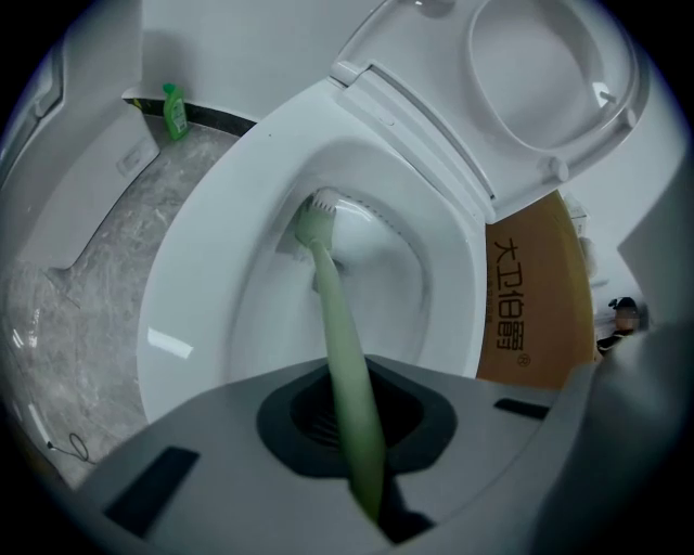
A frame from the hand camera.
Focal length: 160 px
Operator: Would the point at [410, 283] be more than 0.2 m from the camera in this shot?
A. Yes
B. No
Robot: A.
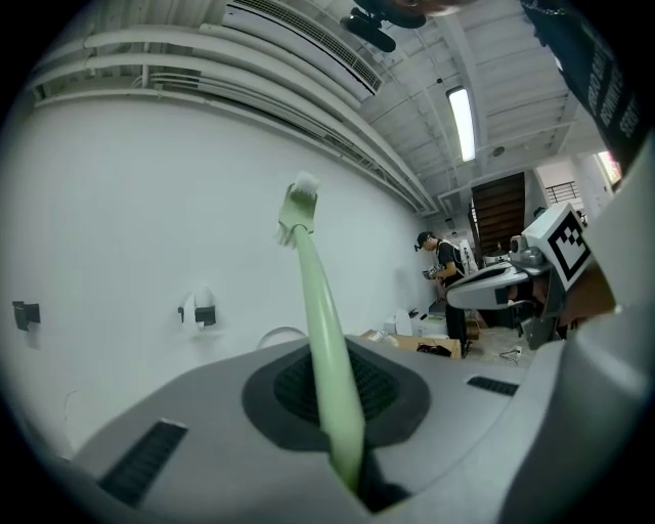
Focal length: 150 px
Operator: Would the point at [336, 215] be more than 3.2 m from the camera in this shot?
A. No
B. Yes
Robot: A.
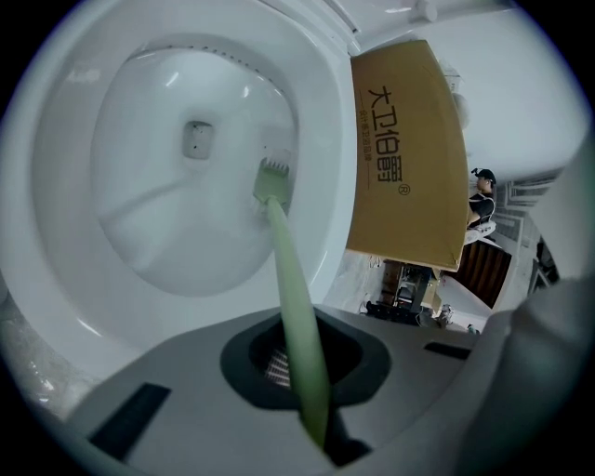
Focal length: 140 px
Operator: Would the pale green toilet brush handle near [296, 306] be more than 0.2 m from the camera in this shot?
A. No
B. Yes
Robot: A.
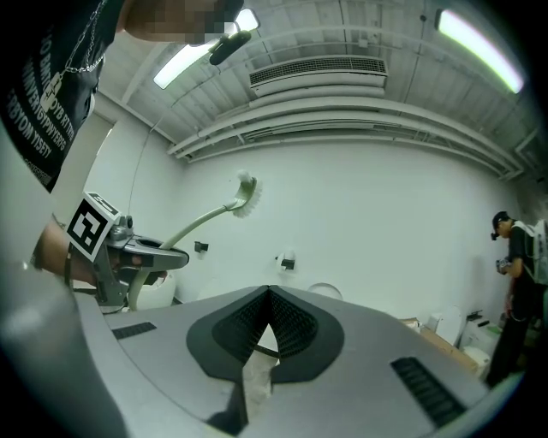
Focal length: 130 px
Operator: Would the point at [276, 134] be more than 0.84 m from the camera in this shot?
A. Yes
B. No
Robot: A.
